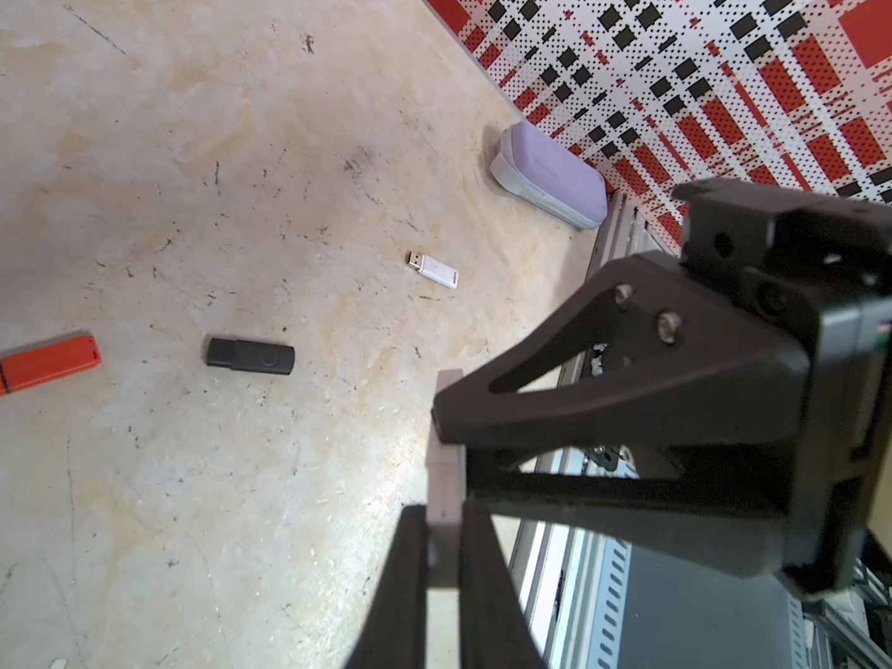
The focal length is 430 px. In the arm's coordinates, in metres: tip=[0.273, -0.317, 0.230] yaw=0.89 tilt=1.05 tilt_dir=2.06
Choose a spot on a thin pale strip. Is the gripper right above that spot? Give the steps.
Thin pale strip: at (446, 487)
Spot straight below the gripper: (236, 514)
Gap right in the image ≈ -0.001 m
Gap up in the image ≈ 0.007 m
Image right, in the arm's axes = (cos(yaw), sin(yaw)) = (cos(0.89), sin(0.89)) = (0.629, 0.777)
Image up, in the arm's axes = (-sin(yaw), cos(yaw)) = (-0.777, 0.629)
Move = gap right · image right + gap up · image up = -0.001 · (0.629, 0.777) + 0.007 · (-0.777, 0.629) = (-0.006, 0.004) m
Target = tip + move = (0.273, -0.317) + (-0.006, 0.004) = (0.267, -0.313) m
Distance to move = √((-0.006)² + 0.004²) = 0.007 m
Lined up (within 0.02 m)? 0.007 < 0.02, so yes
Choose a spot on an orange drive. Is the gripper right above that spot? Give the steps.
Orange drive: at (25, 369)
Spot straight below the gripper: (236, 514)
Gap right in the image ≈ -0.117 m
Gap up in the image ≈ 0.063 m
Image right, in the arm's axes = (cos(yaw), sin(yaw)) = (cos(0.89), sin(0.89)) = (0.629, 0.777)
Image up, in the arm's axes = (-sin(yaw), cos(yaw)) = (-0.777, 0.629)
Move = gap right · image right + gap up · image up = -0.117 · (0.629, 0.777) + 0.063 · (-0.777, 0.629) = (-0.123, -0.051) m
Target = tip + move = (0.273, -0.317) + (-0.123, -0.051) = (0.150, -0.368) m
Distance to move = √((-0.123)² + (-0.051)²) = 0.133 m
Lined up (within 0.02 m)? 0.133 ≥ 0.02, so no
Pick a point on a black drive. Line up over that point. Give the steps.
Black drive: at (252, 357)
Spot straight below the gripper: (236, 514)
Gap right in the image ≈ -0.009 m (measured in the arm's xy plane; from this camera angle, the point appears right of the landing spot)
Gap up in the image ≈ 0.088 m
Image right, in the arm's axes = (cos(yaw), sin(yaw)) = (cos(0.89), sin(0.89)) = (0.629, 0.777)
Image up, in the arm's axes = (-sin(yaw), cos(yaw)) = (-0.777, 0.629)
Move = gap right · image right + gap up · image up = -0.009 · (0.629, 0.777) + 0.088 · (-0.777, 0.629) = (-0.074, 0.048) m
Target = tip + move = (0.273, -0.317) + (-0.074, 0.048) = (0.199, -0.269) m
Distance to move = √((-0.074)² + 0.048²) = 0.088 m
Lined up already (within 0.02 m)? 0.088 ≥ 0.02, so no
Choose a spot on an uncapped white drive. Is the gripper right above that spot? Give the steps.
Uncapped white drive: at (433, 268)
Spot straight below the gripper: (236, 514)
Gap right in the image ≈ 0.134 m
Gap up in the image ≈ 0.194 m
Image right, in the arm's axes = (cos(yaw), sin(yaw)) = (cos(0.89), sin(0.89)) = (0.629, 0.777)
Image up, in the arm's axes = (-sin(yaw), cos(yaw)) = (-0.777, 0.629)
Move = gap right · image right + gap up · image up = 0.134 · (0.629, 0.777) + 0.194 · (-0.777, 0.629) = (-0.066, 0.226) m
Target = tip + move = (0.273, -0.317) + (-0.066, 0.226) = (0.207, -0.091) m
Distance to move = √((-0.066)² + 0.226²) = 0.235 m
Lined up (within 0.02 m)? 0.235 ≥ 0.02, so no
